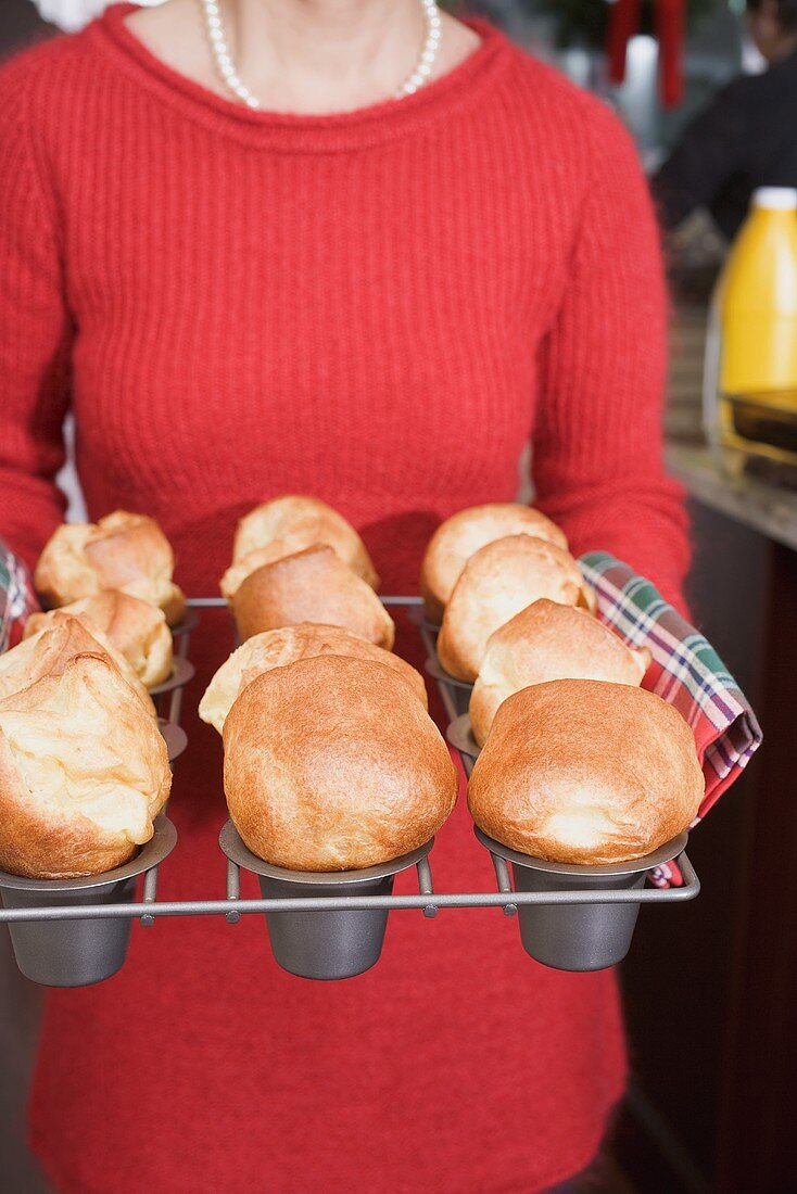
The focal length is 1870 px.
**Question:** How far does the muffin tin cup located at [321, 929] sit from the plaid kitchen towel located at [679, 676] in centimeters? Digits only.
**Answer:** 19.4

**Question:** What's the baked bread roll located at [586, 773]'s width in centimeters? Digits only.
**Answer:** 8.6

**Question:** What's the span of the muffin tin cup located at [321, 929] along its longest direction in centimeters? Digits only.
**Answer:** 7.1

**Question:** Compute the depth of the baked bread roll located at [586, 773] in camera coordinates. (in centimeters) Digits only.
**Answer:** 70.5

